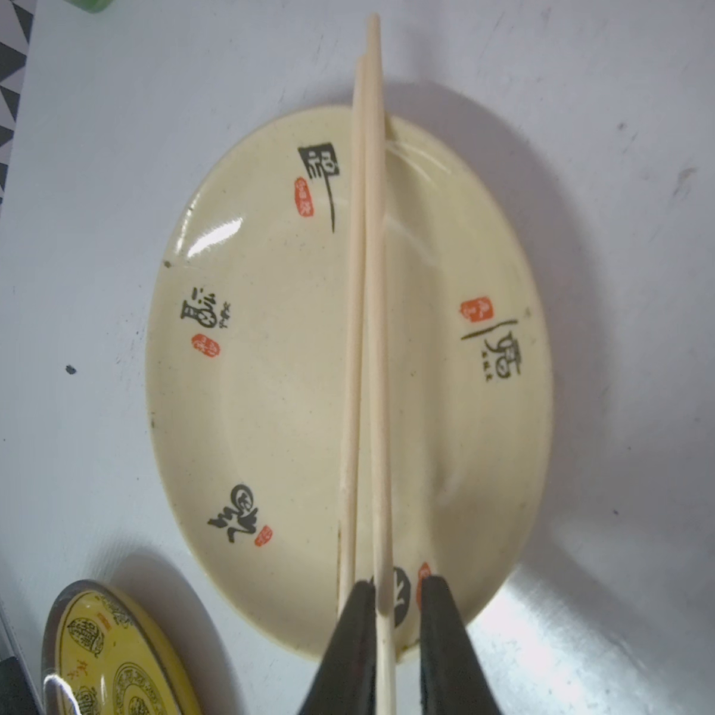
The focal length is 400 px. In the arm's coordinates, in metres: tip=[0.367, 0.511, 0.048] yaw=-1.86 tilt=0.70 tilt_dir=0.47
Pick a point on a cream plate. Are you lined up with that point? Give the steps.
Cream plate: pixel (245, 319)
Going straight down, the gripper lands at: (414, 561)
Error right in the image ≈ -0.066 m
Error up in the image ≈ 0.070 m
Image right, in the arm's axes = (cos(yaw), sin(yaw)) = (cos(-1.86), sin(-1.86)) = (-0.285, -0.958)
Image up, in the arm's axes = (-sin(yaw), cos(yaw)) = (0.958, -0.285)
Move = error right * image right + error up * image up = -0.066 * (-0.285, -0.958) + 0.070 * (0.958, -0.285) = (0.086, 0.043) m
Target = tip + move = (0.367, 0.511) + (0.086, 0.043) = (0.453, 0.554) m
Distance to move = sqrt(0.086^2 + 0.043^2) = 0.096 m
Lined up (within 0.02 m)? 0.096 >= 0.02, so no
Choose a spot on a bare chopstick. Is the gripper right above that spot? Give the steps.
Bare chopstick: pixel (353, 361)
Going straight down, the gripper lands at: (414, 561)
Error right in the image ≈ -0.017 m
Error up in the image ≈ 0.054 m
Image right, in the arm's axes = (cos(yaw), sin(yaw)) = (cos(-1.86), sin(-1.86)) = (-0.285, -0.958)
Image up, in the arm's axes = (-sin(yaw), cos(yaw)) = (0.958, -0.285)
Move = error right * image right + error up * image up = -0.017 * (-0.285, -0.958) + 0.054 * (0.958, -0.285) = (0.057, 0.001) m
Target = tip + move = (0.367, 0.511) + (0.057, 0.001) = (0.424, 0.512) m
Distance to move = sqrt(0.057^2 + 0.001^2) = 0.057 m
Lined up (within 0.02 m)? 0.057 >= 0.02, so no
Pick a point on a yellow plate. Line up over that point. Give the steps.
Yellow plate: pixel (111, 664)
Going straight down, the gripper lands at: (414, 561)
Error right in the image ≈ -0.178 m
Error up in the image ≈ -0.093 m
Image right, in the arm's axes = (cos(yaw), sin(yaw)) = (cos(-1.86), sin(-1.86)) = (-0.285, -0.958)
Image up, in the arm's axes = (-sin(yaw), cos(yaw)) = (0.958, -0.285)
Move = error right * image right + error up * image up = -0.178 * (-0.285, -0.958) + (-0.093) * (0.958, -0.285) = (-0.038, 0.197) m
Target = tip + move = (0.367, 0.511) + (-0.038, 0.197) = (0.329, 0.708) m
Distance to move = sqrt((-0.038)^2 + 0.197^2) = 0.201 m
Lined up to begin with (within 0.02 m)? 0.201 >= 0.02, so no
